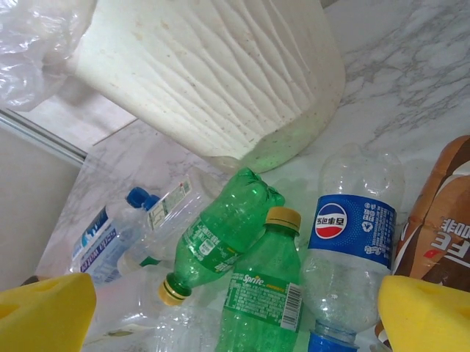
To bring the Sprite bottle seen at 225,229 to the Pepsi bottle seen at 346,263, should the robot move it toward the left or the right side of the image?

Right.

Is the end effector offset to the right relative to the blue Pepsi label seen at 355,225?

No.

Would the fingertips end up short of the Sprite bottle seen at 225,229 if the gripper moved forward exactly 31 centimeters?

No.

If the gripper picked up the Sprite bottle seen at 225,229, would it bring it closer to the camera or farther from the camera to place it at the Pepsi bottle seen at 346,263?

Closer.

